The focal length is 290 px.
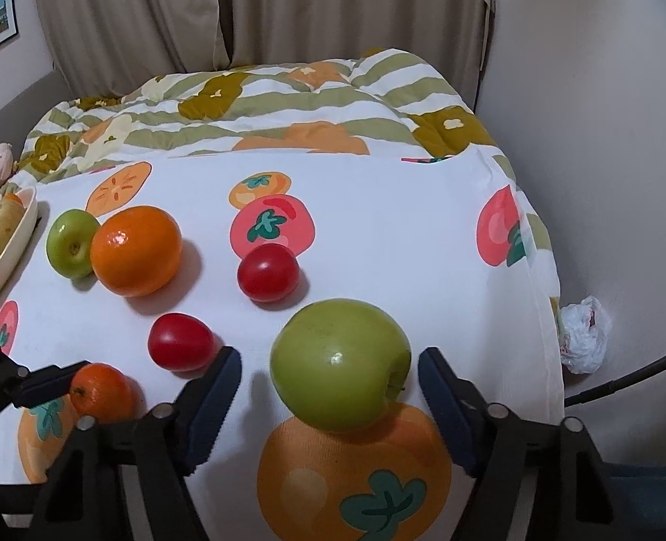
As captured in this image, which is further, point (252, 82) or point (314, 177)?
point (252, 82)

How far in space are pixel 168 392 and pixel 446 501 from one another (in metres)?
0.151

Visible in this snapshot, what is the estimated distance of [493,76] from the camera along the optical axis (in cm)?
80.5

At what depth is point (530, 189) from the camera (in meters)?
0.702

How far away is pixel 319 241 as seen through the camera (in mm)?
183

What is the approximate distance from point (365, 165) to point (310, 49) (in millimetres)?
1106

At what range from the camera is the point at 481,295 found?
15.3 cm

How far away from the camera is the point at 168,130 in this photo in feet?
2.169

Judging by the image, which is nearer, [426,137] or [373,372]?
[373,372]

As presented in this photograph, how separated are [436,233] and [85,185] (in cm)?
38.5

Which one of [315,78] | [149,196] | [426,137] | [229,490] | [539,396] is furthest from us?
[315,78]

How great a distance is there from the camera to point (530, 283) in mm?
113

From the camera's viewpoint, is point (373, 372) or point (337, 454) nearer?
point (373, 372)

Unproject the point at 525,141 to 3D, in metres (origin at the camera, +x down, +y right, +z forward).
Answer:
(-0.406, 0.605, 0.694)

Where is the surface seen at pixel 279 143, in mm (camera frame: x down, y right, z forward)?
(-268, -111, 563)

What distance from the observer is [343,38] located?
0.897 meters

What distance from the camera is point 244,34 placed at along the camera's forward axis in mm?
825

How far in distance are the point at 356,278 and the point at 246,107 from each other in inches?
26.97

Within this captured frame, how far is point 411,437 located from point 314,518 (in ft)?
0.195

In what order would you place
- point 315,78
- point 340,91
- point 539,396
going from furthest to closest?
point 315,78 → point 340,91 → point 539,396

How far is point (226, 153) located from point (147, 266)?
16.3 cm

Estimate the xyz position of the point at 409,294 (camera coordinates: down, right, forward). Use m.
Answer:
(0.013, 0.043, 0.161)

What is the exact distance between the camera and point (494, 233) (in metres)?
0.167
